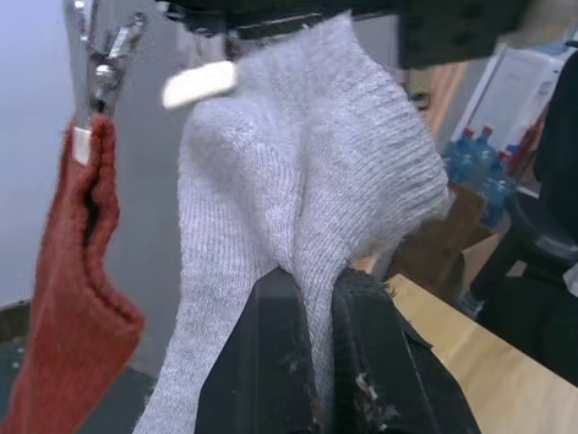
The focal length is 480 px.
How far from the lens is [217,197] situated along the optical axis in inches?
4.42

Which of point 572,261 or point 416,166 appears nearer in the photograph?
point 416,166

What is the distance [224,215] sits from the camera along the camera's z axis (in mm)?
110

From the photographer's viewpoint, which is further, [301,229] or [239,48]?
[239,48]

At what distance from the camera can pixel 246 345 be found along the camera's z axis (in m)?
0.069

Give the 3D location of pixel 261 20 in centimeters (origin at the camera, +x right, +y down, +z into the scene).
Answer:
(-0.8, -5.6, 14.0)

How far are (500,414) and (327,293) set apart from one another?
1.332 ft

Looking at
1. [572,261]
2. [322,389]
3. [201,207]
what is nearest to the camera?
[322,389]

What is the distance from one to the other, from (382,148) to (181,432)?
0.067 metres

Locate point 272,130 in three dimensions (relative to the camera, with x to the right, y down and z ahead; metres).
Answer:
(-0.004, -0.020, 0.114)

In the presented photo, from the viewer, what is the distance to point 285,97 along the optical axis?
12.0 centimetres

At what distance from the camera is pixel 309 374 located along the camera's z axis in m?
0.064

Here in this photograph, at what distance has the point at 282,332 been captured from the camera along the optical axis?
7.0cm

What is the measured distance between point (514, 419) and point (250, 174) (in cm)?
41.4

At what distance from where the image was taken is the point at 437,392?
0.065 metres

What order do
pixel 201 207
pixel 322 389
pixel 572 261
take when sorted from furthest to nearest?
pixel 572 261 → pixel 201 207 → pixel 322 389

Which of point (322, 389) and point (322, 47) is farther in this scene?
point (322, 47)

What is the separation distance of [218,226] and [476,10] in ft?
0.276

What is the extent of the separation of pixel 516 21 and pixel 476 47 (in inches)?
0.43

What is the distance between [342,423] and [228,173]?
0.062m

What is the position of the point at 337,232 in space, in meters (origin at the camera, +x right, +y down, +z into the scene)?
(0.009, 0.003, 0.091)

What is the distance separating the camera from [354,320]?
0.241ft

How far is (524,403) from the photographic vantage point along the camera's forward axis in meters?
0.439
